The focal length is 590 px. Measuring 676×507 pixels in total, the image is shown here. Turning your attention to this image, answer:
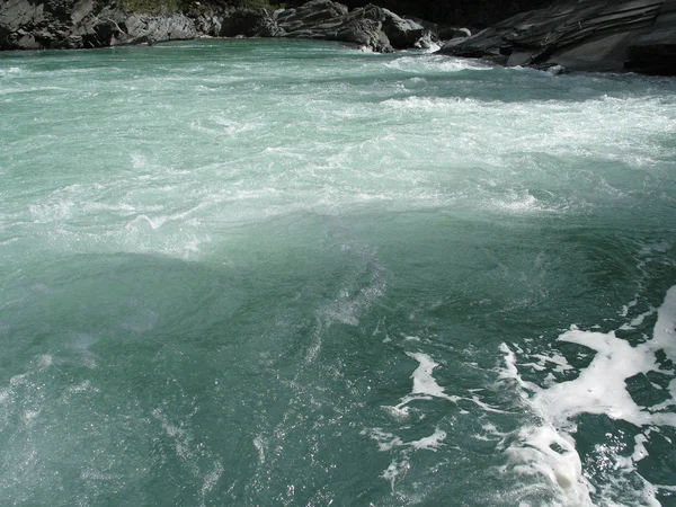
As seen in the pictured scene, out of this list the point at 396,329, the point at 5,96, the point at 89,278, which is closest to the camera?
the point at 396,329

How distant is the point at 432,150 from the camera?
7480 mm

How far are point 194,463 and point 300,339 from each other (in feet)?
3.51

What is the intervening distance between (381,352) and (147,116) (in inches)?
299

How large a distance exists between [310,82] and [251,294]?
33.3 ft

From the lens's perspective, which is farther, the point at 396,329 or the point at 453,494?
the point at 396,329

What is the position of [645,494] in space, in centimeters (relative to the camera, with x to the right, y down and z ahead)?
(131, 103, 252)

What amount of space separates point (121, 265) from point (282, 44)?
2196cm

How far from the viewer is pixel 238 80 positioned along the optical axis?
44.8 feet

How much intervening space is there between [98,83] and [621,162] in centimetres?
1100

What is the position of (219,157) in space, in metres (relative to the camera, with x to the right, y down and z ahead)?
(-1.49, -1.21, 7.37)

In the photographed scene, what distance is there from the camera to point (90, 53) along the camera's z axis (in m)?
20.9

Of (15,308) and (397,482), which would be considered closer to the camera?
(397,482)

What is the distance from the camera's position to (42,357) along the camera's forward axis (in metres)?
3.49

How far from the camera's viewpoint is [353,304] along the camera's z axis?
396 cm

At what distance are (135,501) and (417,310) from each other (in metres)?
2.05

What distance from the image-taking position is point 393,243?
4820 millimetres

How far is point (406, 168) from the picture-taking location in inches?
266

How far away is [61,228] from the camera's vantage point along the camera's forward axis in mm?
5238

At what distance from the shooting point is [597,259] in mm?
4531

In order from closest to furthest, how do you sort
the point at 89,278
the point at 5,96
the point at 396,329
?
the point at 396,329
the point at 89,278
the point at 5,96

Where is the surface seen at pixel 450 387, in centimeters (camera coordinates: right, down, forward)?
(61, 72, 318)

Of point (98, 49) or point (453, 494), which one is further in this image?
point (98, 49)
